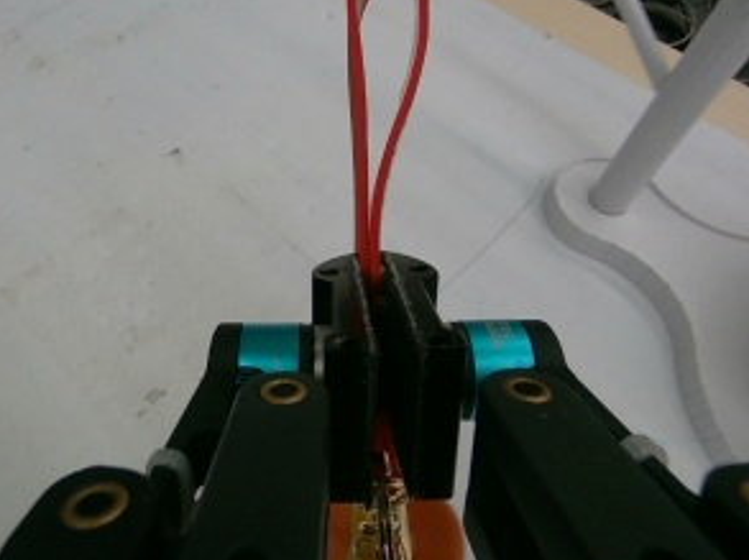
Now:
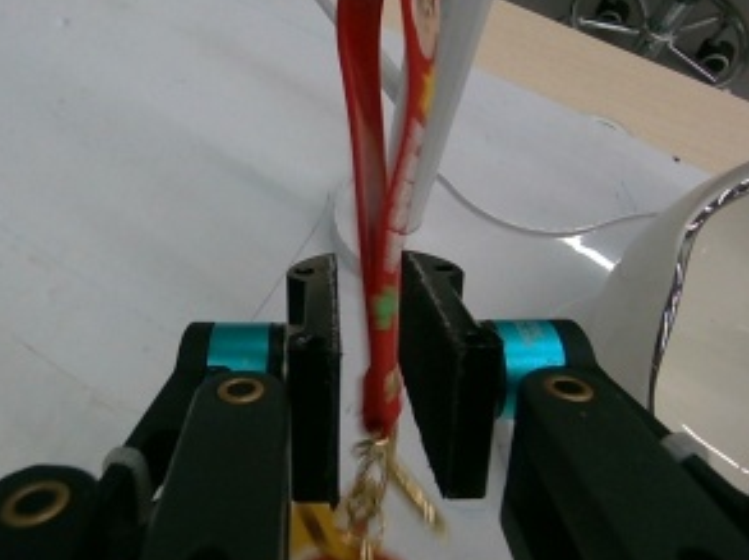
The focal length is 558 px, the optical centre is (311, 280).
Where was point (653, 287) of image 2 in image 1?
out of view
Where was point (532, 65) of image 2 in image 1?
[722, 114]
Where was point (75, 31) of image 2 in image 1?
[338, 24]
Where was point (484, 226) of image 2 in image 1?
[683, 223]
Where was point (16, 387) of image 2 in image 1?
[281, 271]
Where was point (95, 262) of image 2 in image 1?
[348, 193]
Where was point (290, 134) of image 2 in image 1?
[512, 128]
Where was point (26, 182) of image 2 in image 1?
[295, 126]
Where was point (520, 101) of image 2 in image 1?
[715, 136]
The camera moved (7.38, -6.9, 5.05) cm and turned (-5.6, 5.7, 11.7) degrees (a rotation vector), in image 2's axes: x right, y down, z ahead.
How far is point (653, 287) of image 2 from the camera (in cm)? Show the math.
Same point in image 1: out of view, so can't triangulate
Depth by eye ≈ 15.8 cm
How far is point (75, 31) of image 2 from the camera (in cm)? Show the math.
Same point in image 1: (338, 24)
Lens distortion: small
With the camera's turn undone = (338, 24) rotated by (5.6, -5.7, -11.7) degrees = (221, -41)
Disparity in x = 221 - 75 = 146 px
Pixels from centre = 221 - 311 = -90 px
Depth = (focal length × move right - pixels from centre × move ahead) / disparity = (558 × 7.38 - (-90) × 5.05) / 146 = (4118.04 - (-454.5)) / 146 = 4572.54 / 146 = 31.3 cm
